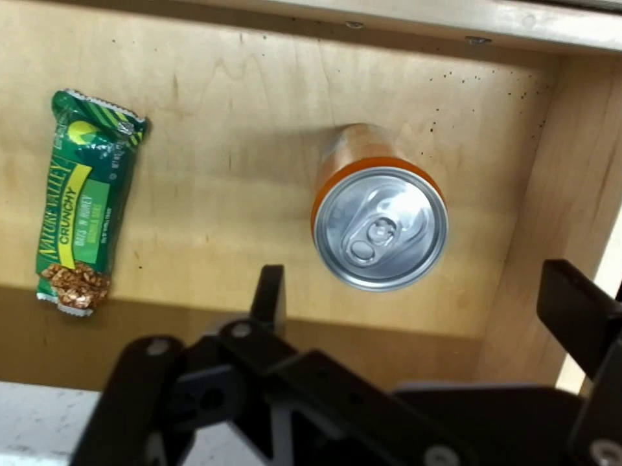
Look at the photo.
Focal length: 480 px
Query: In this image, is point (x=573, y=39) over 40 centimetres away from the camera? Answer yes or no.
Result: No.
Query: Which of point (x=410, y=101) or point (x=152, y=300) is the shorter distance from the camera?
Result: Point (x=410, y=101) sits closer.
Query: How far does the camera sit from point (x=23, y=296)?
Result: 32.2 centimetres, roughly.
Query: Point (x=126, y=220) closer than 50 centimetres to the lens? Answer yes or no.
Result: Yes.
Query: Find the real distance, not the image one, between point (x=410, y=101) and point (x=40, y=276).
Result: roughly 25.0 centimetres
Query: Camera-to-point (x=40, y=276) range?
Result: 30.0 centimetres.
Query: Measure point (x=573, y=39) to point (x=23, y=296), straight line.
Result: Around 34.4 centimetres, point to point.
